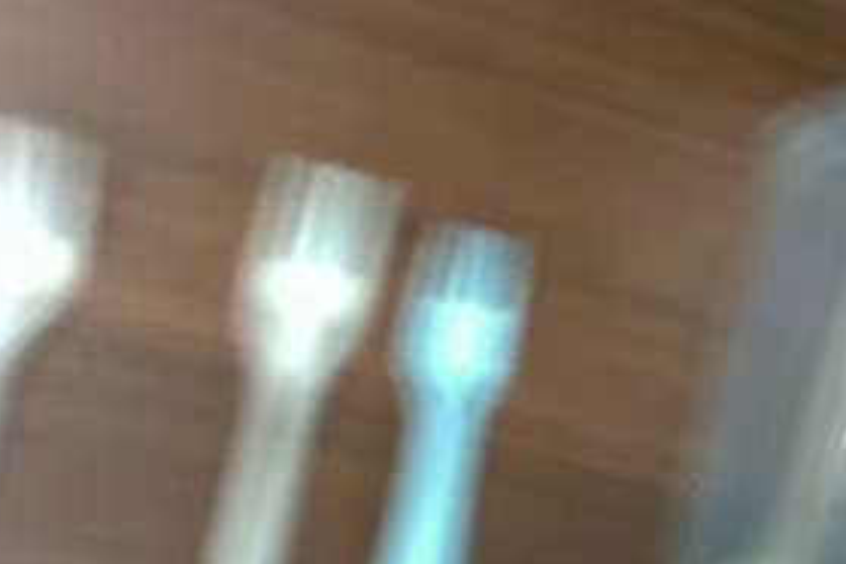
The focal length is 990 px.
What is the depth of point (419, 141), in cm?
29.1
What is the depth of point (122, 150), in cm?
27.1
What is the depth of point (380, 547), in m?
0.298
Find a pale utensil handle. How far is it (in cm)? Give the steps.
Location: (253, 523)
Edges: (208, 544), (287, 562)
Size in pixels = √((287 - 208)² + (562 - 544)²) = 81 px
Physical size ≈ 2.3 cm
Distance from the camera = focal length × physical size / size in pixels = 990 × 2.3 / 81 = 28.1 cm
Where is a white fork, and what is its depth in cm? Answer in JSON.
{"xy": [329, 213], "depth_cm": 28.5}
